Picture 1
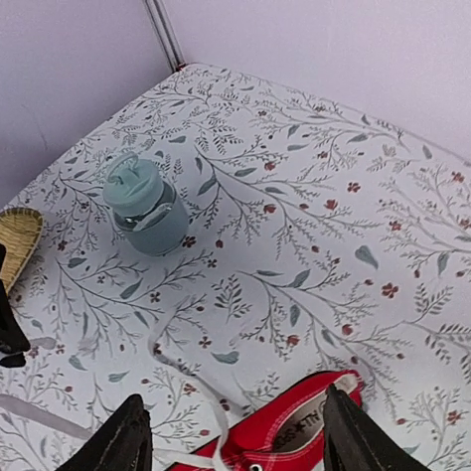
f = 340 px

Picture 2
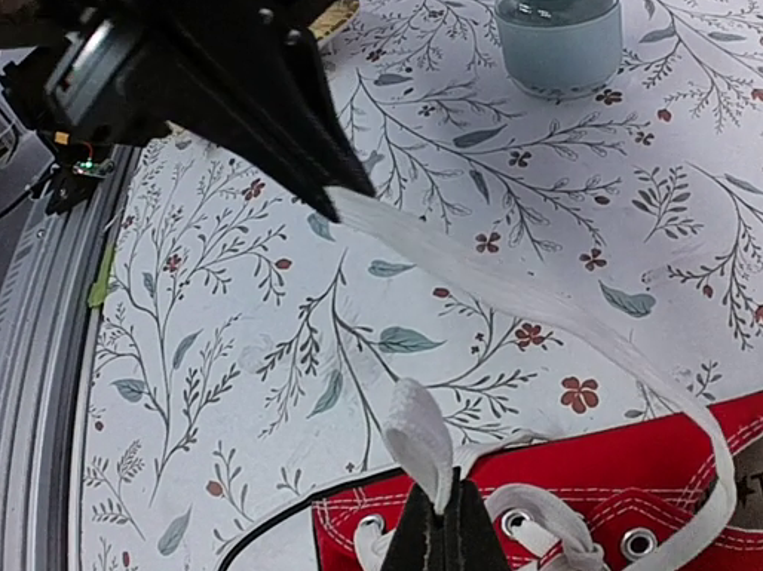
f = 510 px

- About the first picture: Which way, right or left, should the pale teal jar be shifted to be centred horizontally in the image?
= right
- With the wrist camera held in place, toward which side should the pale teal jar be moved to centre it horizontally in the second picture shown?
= left
